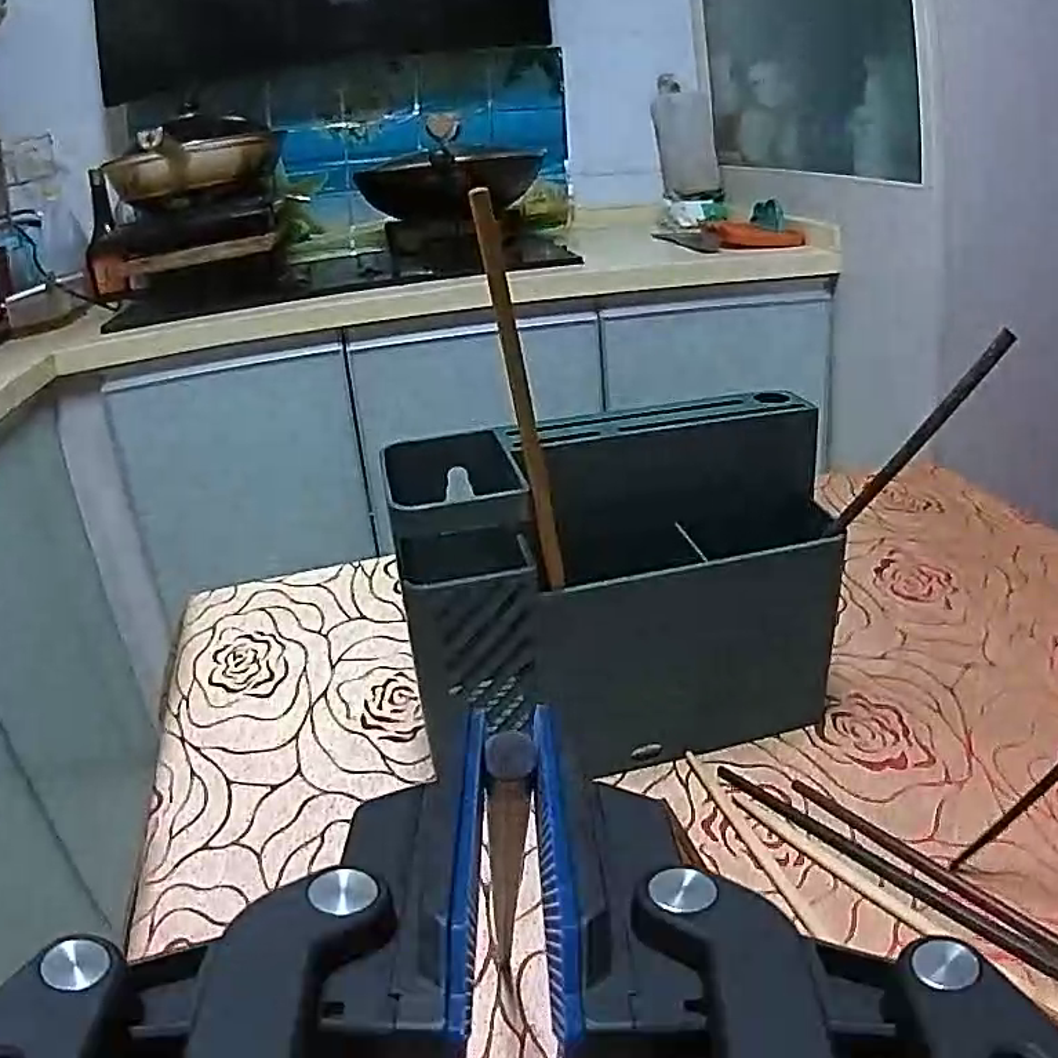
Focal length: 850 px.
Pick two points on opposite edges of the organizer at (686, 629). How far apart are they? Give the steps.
True size ≈ 17.4 cm
Edges: (598, 416), (649, 763)
Apparent size = √((649 − 598)² + (763 − 416)²) = 351 px
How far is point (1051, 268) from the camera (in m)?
0.964
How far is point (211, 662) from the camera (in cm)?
54.5
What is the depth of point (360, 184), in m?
1.308
